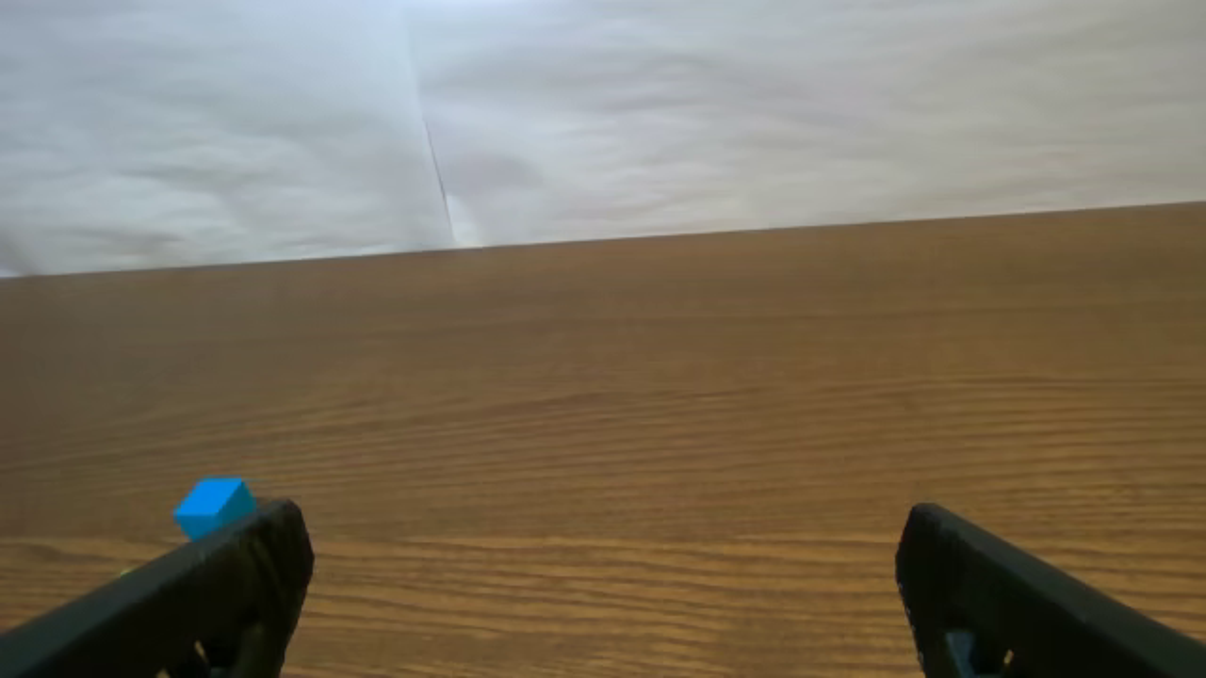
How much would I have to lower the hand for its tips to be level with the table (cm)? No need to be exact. I'd estimate 17 centimeters.
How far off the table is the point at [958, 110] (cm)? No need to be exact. It's 10 centimeters up.
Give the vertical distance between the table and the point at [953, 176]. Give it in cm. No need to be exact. It's 4 centimeters up.
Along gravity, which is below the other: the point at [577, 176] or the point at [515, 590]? The point at [515, 590] is lower.
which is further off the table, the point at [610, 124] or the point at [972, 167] The point at [610, 124] is higher.
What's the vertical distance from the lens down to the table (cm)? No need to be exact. It's 25 centimeters up.
